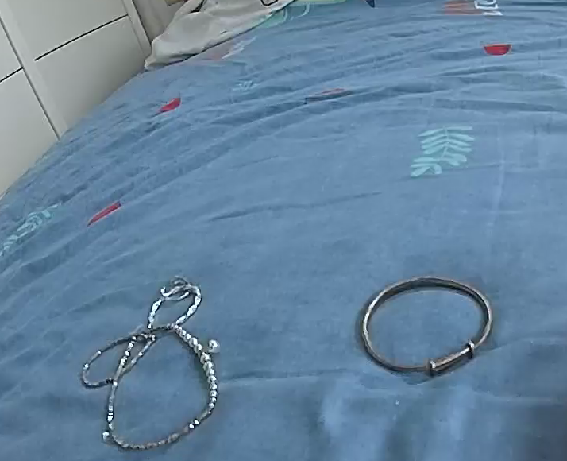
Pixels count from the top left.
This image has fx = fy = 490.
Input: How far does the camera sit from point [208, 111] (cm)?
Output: 69.9 cm
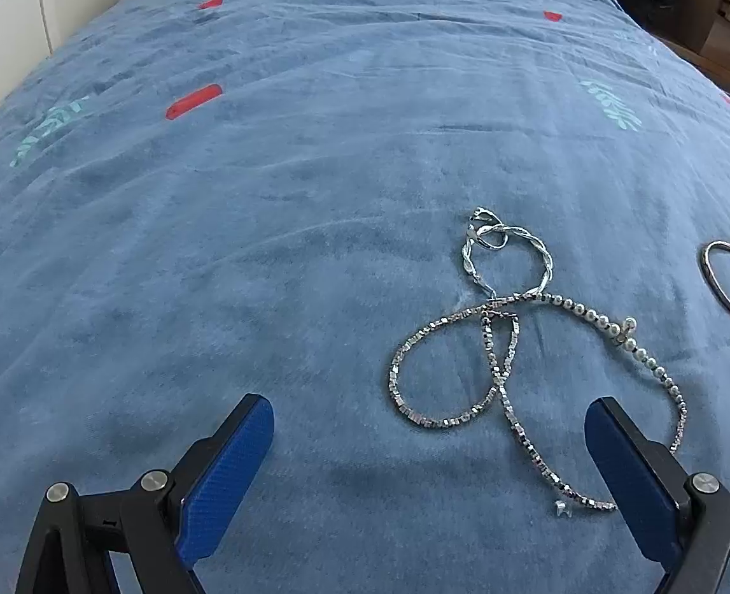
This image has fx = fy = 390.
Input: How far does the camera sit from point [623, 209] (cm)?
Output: 18.5 cm
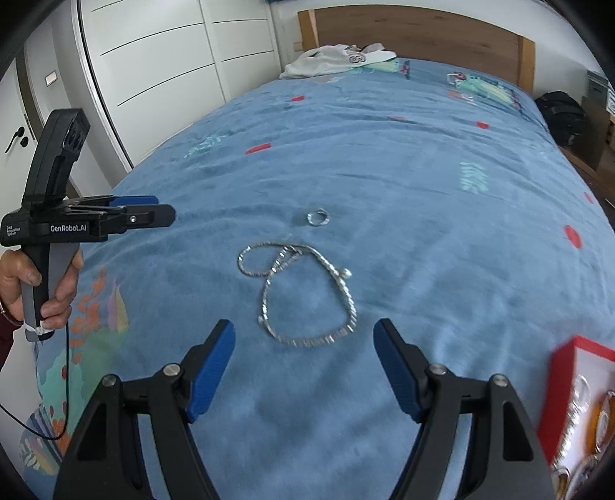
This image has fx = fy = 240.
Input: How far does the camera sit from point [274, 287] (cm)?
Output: 19.9 cm
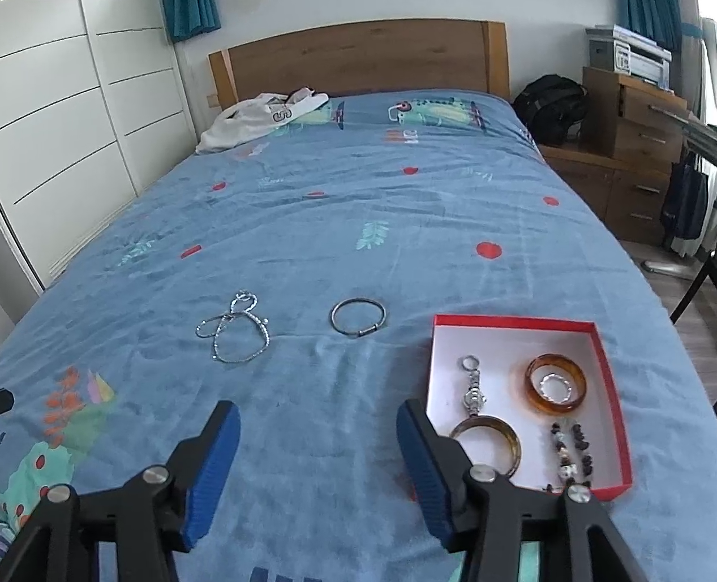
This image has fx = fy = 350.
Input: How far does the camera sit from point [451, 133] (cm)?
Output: 114.8 cm
